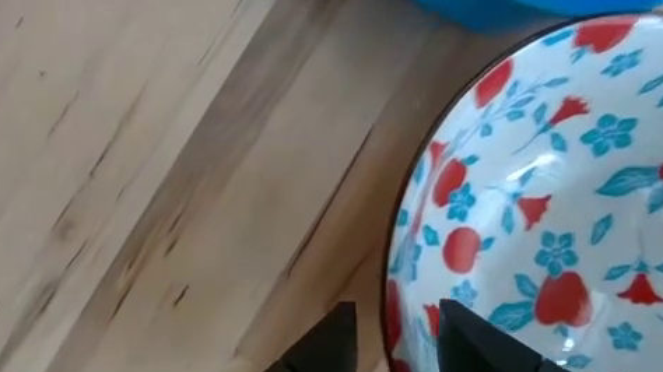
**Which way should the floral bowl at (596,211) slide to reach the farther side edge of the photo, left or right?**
left

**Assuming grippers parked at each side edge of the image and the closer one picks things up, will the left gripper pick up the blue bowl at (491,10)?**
no

